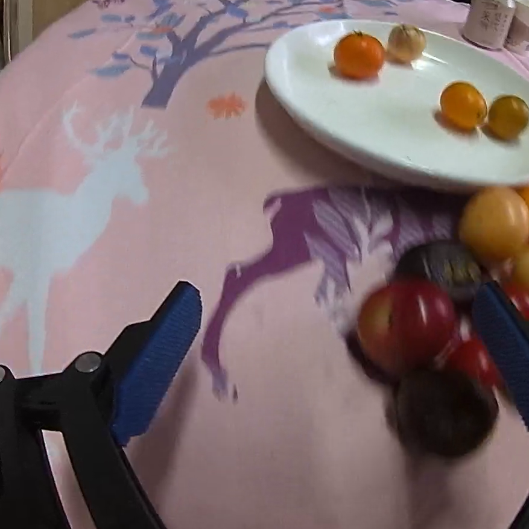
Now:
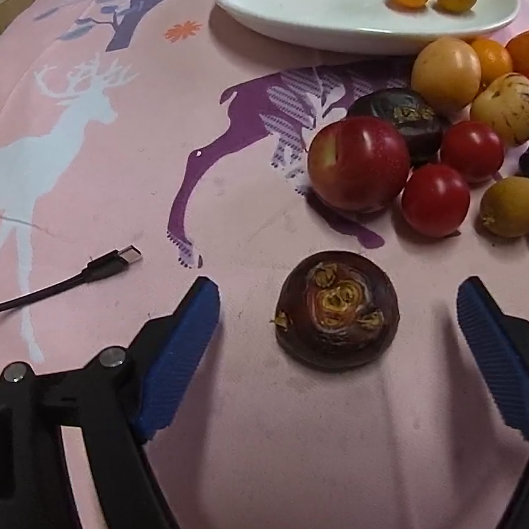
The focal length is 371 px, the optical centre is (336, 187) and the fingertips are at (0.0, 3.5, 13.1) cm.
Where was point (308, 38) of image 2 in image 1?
[361, 158]
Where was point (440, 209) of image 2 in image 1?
[478, 377]
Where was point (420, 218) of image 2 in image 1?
[456, 379]
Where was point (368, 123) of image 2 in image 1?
[424, 290]
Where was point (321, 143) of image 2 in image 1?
[375, 305]
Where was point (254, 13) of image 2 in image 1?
[308, 116]
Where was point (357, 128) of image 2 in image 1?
[414, 296]
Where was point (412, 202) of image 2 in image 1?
[453, 369]
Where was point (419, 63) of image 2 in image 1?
[472, 215]
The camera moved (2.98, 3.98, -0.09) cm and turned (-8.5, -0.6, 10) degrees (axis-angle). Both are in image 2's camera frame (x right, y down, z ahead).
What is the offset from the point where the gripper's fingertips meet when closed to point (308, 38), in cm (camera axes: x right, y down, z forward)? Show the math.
Same point in image 1: (361, 158)
Lens distortion: too large to triangulate
Estimated depth ~ 20.4 cm
Right of the camera ~ -1.6 cm
Down from the camera ~ -8.7 cm
Offset = (right, down, depth) - fingertips = (-1.6, -8.7, 20.4) - (0.0, 3.5, 13.1) = (-1.6, -12.2, 7.3) cm
Would the fingertips close on that exact spot? no
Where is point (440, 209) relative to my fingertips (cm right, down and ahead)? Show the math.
Same point in image 1: (478, 377)
Lens distortion: too large to triangulate
Estimated depth ~ 13.7 cm
Right of the camera = (x - centre x) * depth / focal length = (440 - 336) * 13.7 / 371 = 3.8 cm
Down from the camera = (y - centre y) * depth / focal length = (209 - 187) * 13.7 / 371 = 0.8 cm
Offset = (right, down, depth) - fingertips = (3.8, 0.8, 13.7) - (0.0, 3.5, 13.1) = (3.8, -2.7, 0.6) cm
Would the fingertips close on that exact spot? no
